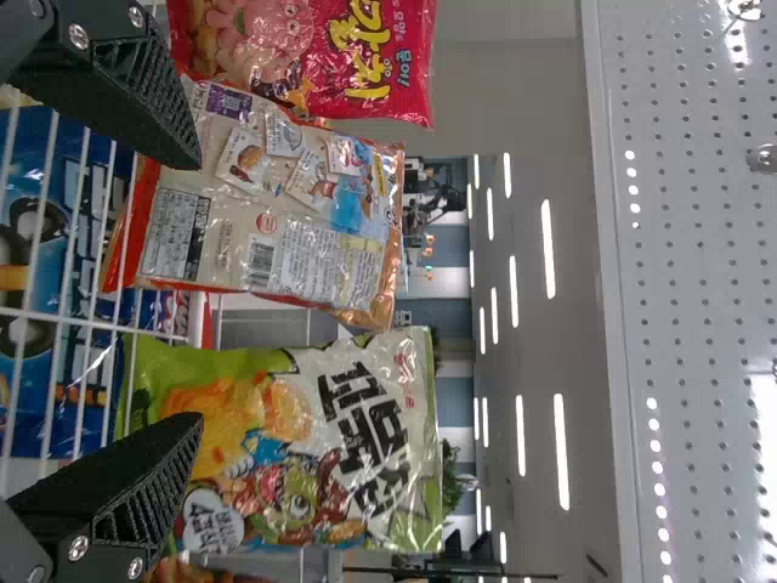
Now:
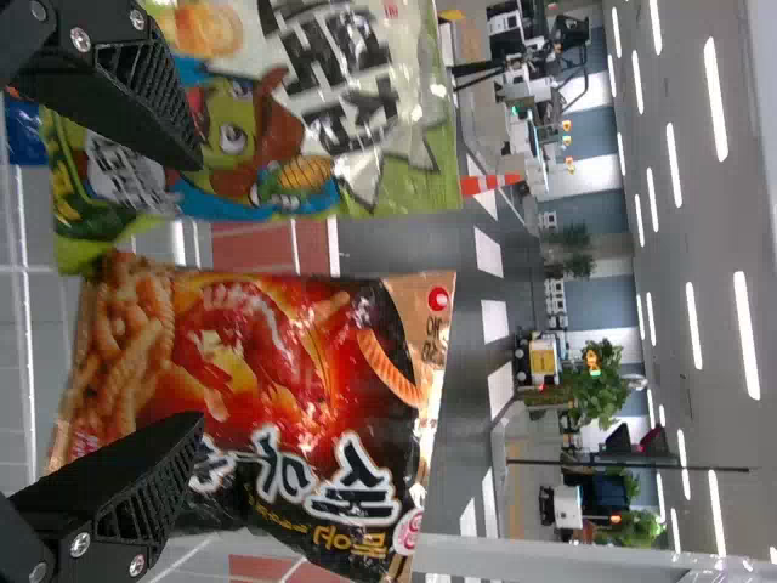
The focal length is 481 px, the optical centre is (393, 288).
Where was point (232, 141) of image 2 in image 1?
[298, 508]
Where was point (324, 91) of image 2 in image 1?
[366, 470]
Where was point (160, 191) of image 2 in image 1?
[237, 543]
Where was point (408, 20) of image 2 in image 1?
[419, 409]
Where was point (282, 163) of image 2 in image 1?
[332, 525]
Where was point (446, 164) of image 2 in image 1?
[434, 513]
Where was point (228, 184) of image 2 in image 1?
[290, 539]
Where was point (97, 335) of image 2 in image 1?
out of view
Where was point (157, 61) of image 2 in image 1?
on the gripper
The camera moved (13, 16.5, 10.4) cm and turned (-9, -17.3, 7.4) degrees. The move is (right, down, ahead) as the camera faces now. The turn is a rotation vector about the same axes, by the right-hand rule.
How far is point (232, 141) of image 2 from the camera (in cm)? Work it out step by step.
Match in image 1: (298, 508)
Lens distortion: small
Corrected for the turn = (298, 508) rotated by (9, 17.3, -7.4) degrees = (468, 421)
Disparity in y = 421 - 141 = 280 px
Pixels from centre = 421 - 288 = 133 px
Depth = (focal length * move down - pixels from centre * move ahead) / disparity = (481 * 16.5 - 133 * 10.4) / 280 = (7936.5 - 1383.2) / 280 = 6553.3 / 280 = 23.4 cm
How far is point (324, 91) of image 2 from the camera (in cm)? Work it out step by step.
Match in image 1: (366, 470)
Lens distortion: small
Corrected for the turn = (366, 470) rotated by (9, 17.3, -7.4) degrees = (530, 385)
Disparity in y = 385 - 91 = 294 px
Pixels from centre = 385 - 288 = 97 px
Depth = (focal length * move down - pixels from centre * move ahead) / disparity = (481 * 16.5 - 97 * 10.4) / 294 = (7936.5 - 1008.8) / 294 = 6927.7 / 294 = 23.6 cm
